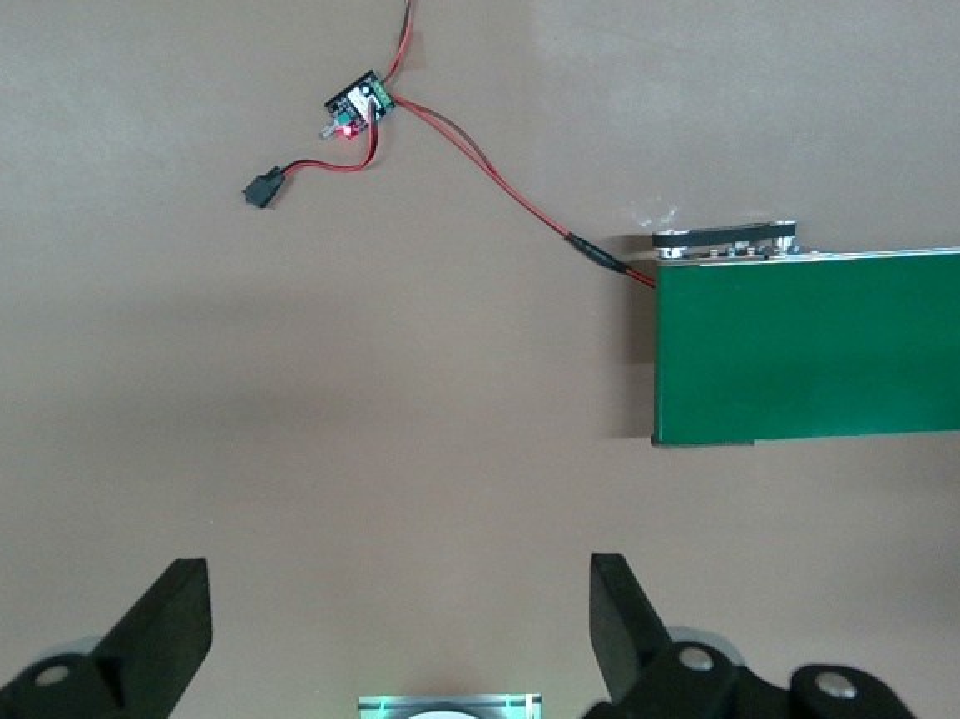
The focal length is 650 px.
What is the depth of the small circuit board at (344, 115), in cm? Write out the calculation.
Physical size ~ 6.3 cm
Endpoints: (321, 132), (383, 89)
Size in the image = sqrt((383 - 321)**2 + (132 - 89)**2) = 75 px
Distance = focal length * physical size / size in the image = 650 * 6.3 / 75 = 54.6 cm
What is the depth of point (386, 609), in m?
0.66
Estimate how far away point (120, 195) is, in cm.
56.5
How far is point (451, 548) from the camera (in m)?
0.64
